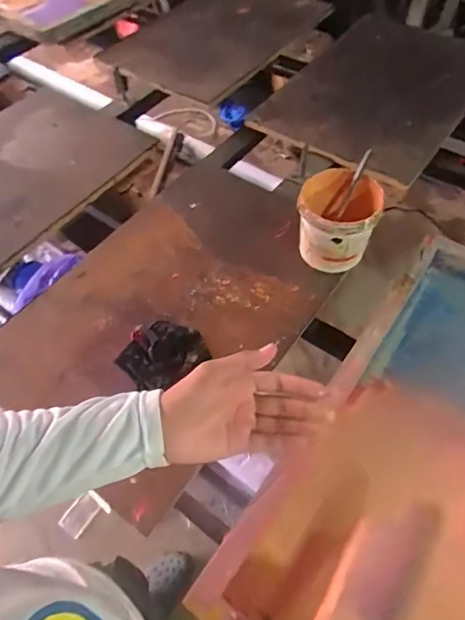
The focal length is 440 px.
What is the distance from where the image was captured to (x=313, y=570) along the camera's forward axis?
1.649 feet

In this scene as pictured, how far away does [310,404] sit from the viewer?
422mm

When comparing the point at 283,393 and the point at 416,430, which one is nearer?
the point at 283,393

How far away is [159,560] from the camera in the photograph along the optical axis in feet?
4.138

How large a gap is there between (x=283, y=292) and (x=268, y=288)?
2.6cm

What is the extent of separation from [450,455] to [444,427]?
38mm

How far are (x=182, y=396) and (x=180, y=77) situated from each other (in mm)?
1308

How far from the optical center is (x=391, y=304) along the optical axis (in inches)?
26.54

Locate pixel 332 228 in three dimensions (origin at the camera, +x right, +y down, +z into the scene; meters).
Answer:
(0.152, -0.123, 0.667)

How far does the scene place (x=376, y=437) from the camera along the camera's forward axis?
2.029 ft

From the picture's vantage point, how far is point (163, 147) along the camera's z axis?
7.823 ft

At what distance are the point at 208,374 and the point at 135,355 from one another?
0.278 meters

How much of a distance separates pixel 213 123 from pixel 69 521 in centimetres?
224.2

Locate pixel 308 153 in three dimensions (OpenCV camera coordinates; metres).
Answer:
(0.161, -0.331, 0.936)

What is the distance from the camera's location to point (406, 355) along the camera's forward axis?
0.688 metres

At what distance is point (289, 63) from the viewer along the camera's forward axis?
6.494 feet

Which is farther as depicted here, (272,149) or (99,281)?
(272,149)

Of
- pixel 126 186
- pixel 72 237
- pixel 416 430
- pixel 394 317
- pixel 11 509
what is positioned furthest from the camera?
pixel 126 186

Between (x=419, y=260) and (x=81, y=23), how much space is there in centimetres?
120.0

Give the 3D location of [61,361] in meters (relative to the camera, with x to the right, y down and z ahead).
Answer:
(-0.277, 0.083, 0.713)

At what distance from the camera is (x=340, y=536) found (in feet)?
1.707

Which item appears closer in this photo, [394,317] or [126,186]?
[394,317]

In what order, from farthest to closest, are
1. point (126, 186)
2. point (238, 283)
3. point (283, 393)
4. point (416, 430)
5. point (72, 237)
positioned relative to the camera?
point (126, 186)
point (72, 237)
point (238, 283)
point (416, 430)
point (283, 393)
